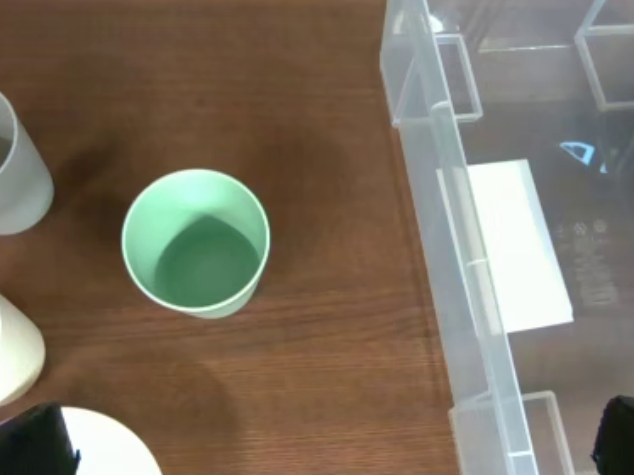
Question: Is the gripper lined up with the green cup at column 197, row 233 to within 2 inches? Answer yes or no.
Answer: no

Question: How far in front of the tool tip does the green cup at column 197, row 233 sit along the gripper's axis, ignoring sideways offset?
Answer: 9.9 inches

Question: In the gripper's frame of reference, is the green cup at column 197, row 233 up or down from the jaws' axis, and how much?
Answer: down: 3.3 inches

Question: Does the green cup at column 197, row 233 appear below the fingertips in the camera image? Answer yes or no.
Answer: no

